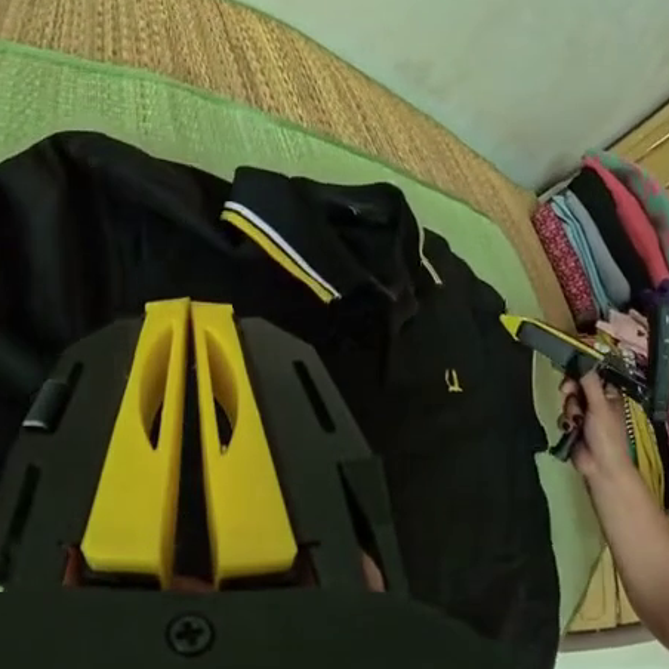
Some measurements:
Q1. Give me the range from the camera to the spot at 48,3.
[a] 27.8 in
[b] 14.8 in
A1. [b] 14.8 in

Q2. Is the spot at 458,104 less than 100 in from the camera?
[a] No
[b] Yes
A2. [b] Yes

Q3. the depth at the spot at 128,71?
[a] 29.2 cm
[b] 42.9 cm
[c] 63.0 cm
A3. [b] 42.9 cm

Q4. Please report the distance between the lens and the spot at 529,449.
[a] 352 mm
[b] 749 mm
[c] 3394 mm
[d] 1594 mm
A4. [b] 749 mm

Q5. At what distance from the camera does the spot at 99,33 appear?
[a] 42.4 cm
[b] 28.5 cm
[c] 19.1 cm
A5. [a] 42.4 cm

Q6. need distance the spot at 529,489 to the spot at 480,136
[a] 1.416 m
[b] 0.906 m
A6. [a] 1.416 m

